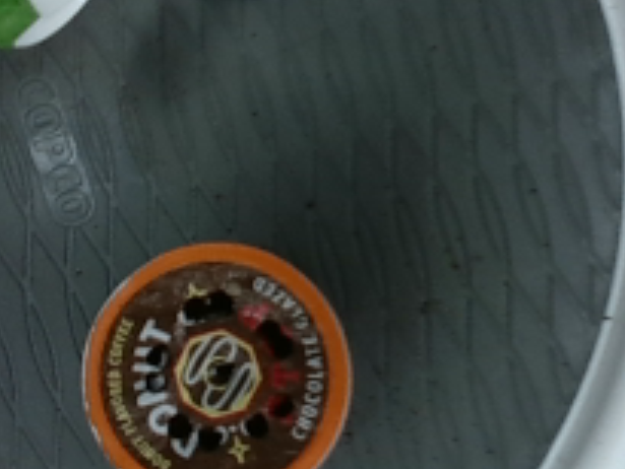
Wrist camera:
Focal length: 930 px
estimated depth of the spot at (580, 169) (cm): 21.7
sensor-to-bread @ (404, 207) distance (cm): bread not visible
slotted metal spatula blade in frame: false
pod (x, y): (221, 379)
